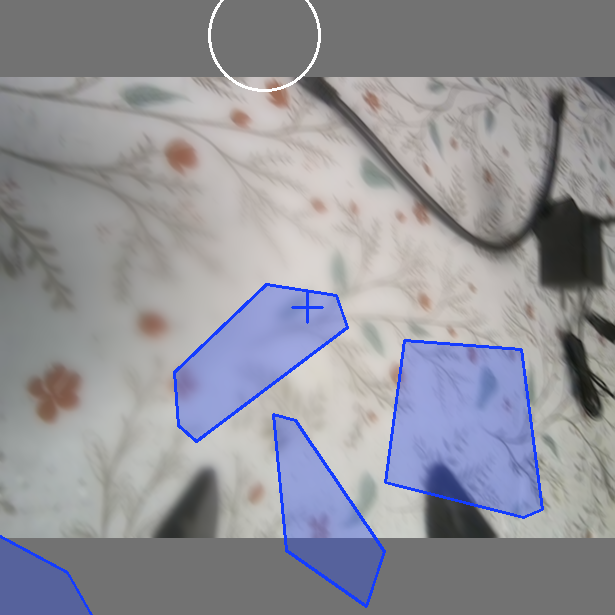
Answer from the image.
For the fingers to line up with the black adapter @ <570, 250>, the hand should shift nine inches to the right.
